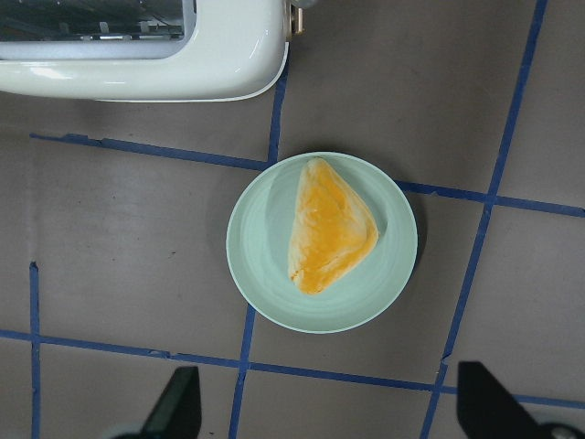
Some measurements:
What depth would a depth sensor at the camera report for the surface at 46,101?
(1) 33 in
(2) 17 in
2

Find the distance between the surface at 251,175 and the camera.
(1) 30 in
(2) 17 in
2

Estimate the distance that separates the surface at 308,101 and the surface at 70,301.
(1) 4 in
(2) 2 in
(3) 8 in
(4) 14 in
4

